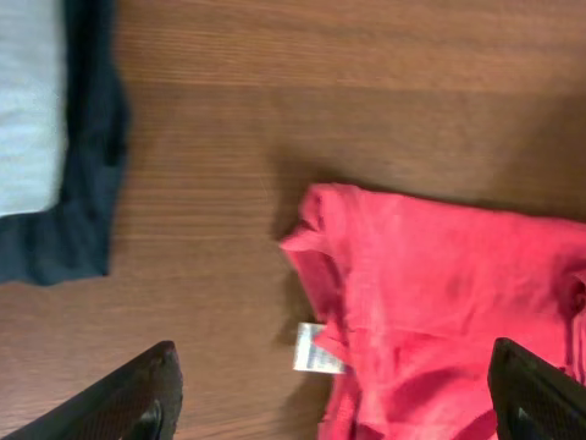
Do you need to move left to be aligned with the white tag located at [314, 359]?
yes

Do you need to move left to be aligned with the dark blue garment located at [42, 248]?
yes

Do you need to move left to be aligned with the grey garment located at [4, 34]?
yes

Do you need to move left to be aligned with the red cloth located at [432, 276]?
no

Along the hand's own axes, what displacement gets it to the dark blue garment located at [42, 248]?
left by 16.7 centimetres, down by 4.0 centimetres and forward by 12.2 centimetres

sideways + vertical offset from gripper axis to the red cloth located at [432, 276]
right by 7.1 centimetres and down by 9.5 centimetres

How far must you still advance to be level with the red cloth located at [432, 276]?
17.7 centimetres

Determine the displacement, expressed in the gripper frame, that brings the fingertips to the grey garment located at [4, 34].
left by 14.0 centimetres, up by 7.0 centimetres and forward by 11.2 centimetres

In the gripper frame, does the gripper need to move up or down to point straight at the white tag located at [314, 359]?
down

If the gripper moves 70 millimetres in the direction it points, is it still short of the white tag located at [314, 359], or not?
yes

